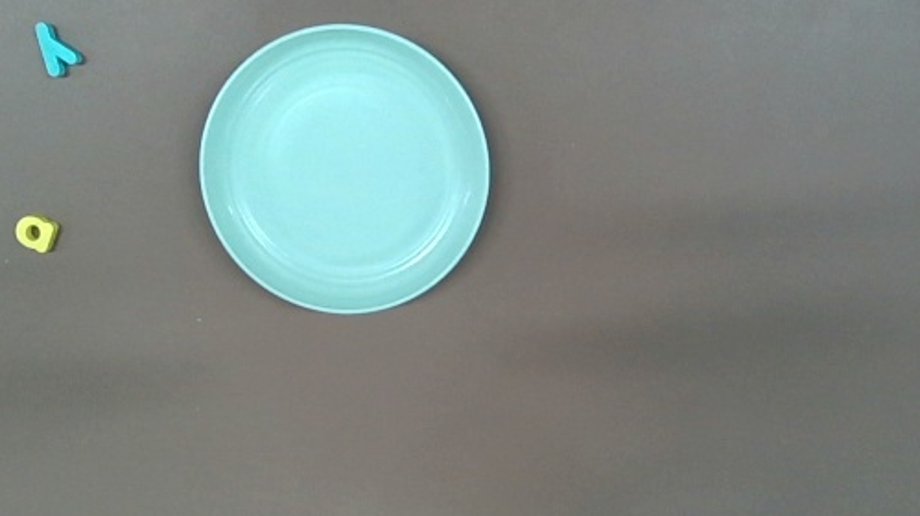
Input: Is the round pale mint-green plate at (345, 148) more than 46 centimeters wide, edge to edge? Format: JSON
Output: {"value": false}
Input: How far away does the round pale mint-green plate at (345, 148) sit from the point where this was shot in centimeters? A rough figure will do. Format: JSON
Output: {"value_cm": 51}
